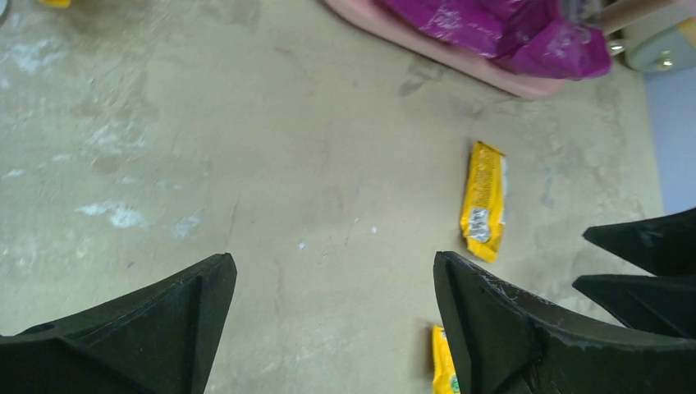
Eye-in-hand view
> In the camera's view, which way, left or right, should the yellow packet located at x=482, y=222 be pushed to move it toward the gripper?
left
> If a pan meant to centre the purple bag located at x=533, y=37 went the right way but far too far, which edge of the view would the purple bag located at x=533, y=37 drift toward, right or left?
left
> If the camera pans steadily, which direction, right or left, makes the purple bag located at x=533, y=37 drop out of view soonest?
left
> Would cropping away the right half of this picture keep the yellow packet located at x=482, y=222 in view?
no
